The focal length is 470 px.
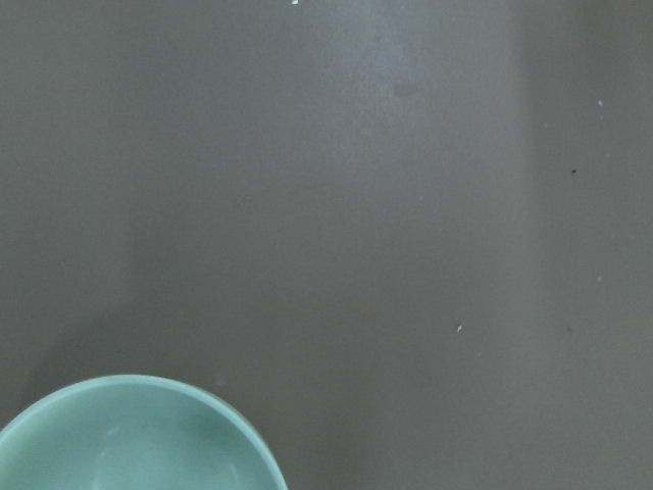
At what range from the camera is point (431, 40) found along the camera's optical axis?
0.882 ft

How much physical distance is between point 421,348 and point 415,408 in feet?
0.101

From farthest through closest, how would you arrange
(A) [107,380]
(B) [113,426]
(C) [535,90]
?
(C) [535,90]
(B) [113,426]
(A) [107,380]

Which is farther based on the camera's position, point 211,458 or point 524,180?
point 524,180

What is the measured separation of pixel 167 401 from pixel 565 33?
288mm

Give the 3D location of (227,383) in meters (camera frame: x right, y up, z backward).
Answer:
(-0.052, -0.072, -0.244)

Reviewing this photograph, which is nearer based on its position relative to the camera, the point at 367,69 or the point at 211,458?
the point at 211,458

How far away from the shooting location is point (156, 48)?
265mm

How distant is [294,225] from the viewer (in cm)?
25.5

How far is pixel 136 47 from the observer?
26.5 centimetres

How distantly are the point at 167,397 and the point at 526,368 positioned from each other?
179 mm

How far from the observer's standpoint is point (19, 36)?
265 millimetres

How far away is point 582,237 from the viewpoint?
257 mm

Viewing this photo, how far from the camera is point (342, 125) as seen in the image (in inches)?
10.32

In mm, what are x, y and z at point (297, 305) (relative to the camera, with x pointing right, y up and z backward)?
(-16, -33, -250)

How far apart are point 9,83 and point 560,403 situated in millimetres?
346

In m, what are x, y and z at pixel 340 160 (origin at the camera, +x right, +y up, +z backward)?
(0.007, 0.046, -0.260)

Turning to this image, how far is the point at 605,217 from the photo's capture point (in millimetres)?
258

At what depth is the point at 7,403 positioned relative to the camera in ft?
0.790

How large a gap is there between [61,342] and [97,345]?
19mm

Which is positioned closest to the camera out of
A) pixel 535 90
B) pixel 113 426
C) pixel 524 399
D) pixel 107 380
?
pixel 107 380

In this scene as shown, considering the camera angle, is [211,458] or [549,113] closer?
[211,458]
